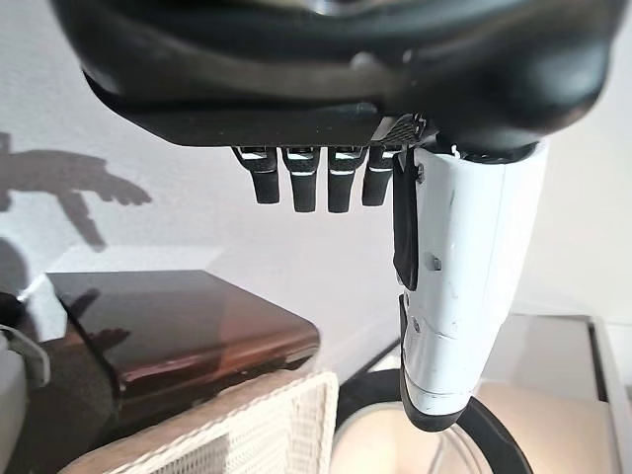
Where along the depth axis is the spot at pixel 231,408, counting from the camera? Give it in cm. 31.7 cm, roughly.
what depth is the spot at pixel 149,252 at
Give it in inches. Close to 23.5 in.
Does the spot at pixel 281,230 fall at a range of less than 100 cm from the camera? Yes
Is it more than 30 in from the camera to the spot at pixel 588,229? Yes
